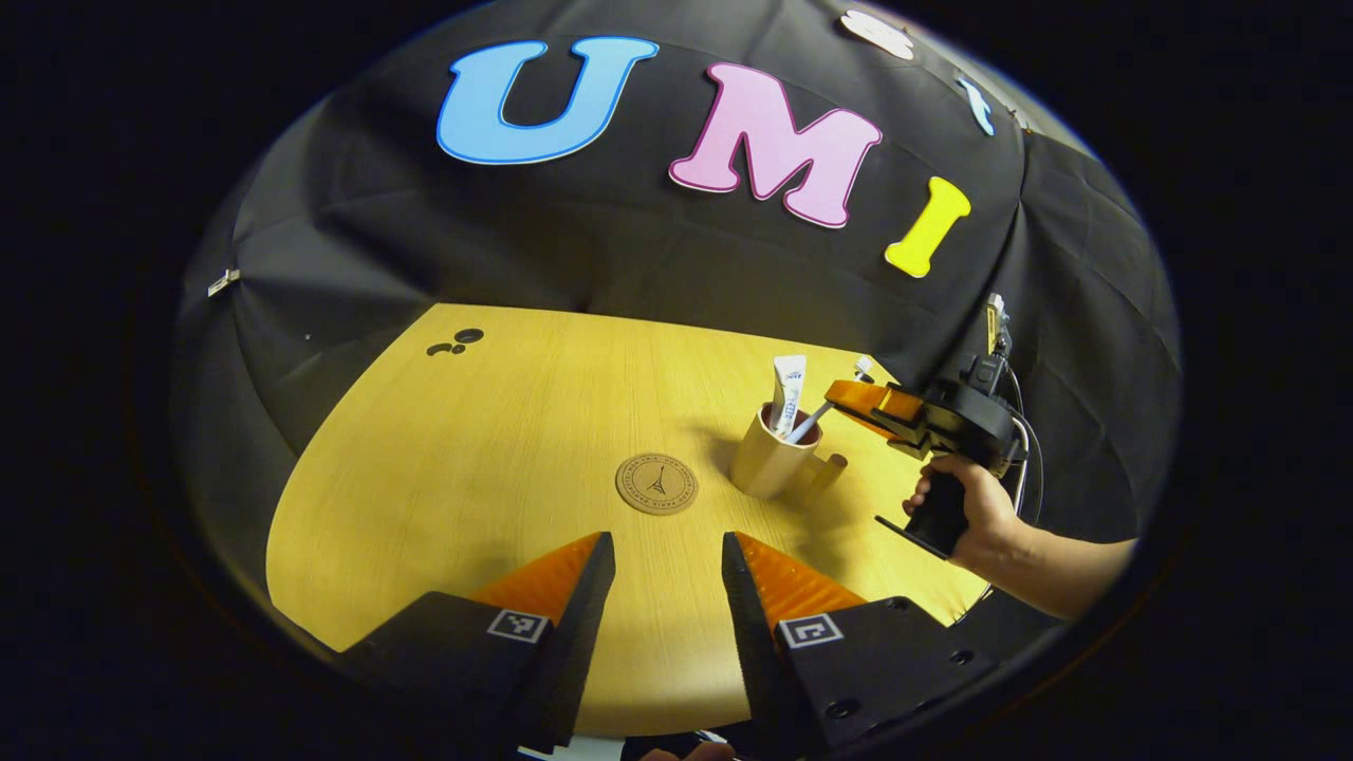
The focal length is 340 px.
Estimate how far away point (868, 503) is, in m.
0.39
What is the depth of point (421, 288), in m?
0.52
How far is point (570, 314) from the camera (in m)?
0.67
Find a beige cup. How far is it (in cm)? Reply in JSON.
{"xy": [775, 452], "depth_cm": 33.6}
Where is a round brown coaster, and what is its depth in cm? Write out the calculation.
Location: (656, 483)
Opposite edges: (615, 484), (697, 484)
Apparent size = 697 - 615 = 82 px
Real size ≈ 9.3 cm
Distance from the camera = focal length × real size / apparent size = 340 × 9.3 / 82 = 38.6 cm
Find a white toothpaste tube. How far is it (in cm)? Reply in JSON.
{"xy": [788, 391], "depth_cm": 32.8}
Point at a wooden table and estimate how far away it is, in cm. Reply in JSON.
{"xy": [476, 455], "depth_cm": 33.5}
